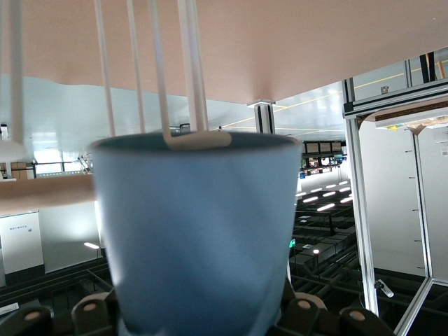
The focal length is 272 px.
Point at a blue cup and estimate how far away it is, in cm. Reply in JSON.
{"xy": [196, 238], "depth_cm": 7.4}
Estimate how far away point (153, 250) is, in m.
0.077
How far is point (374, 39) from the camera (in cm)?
40.0
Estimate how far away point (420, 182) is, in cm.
189.9
